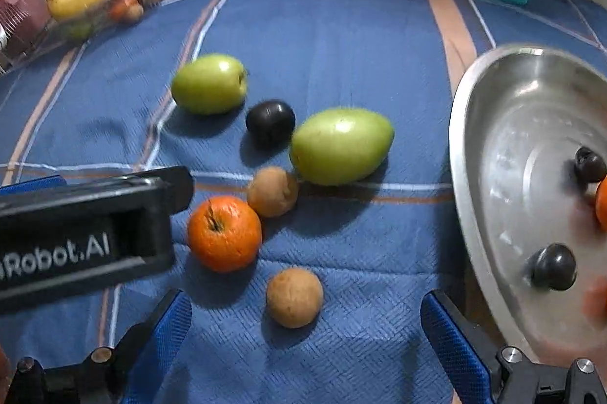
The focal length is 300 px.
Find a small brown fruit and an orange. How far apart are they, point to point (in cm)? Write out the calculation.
Small brown fruit: at (295, 293), depth ≈ 12.1 cm
Orange: at (225, 230), depth ≈ 12.7 cm
Offset across the image ≈ 4.0 cm
Depth offset = 12.7 - 12.1 = 0.6 cm
Distance = √(offset across the image² + depth offset²) = √(4.0² + 0.6²) = 4.0 cm
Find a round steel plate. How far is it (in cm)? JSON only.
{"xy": [526, 109], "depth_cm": 15.4}
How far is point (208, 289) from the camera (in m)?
0.145
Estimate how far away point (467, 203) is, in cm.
11.2
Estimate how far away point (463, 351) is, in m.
0.073
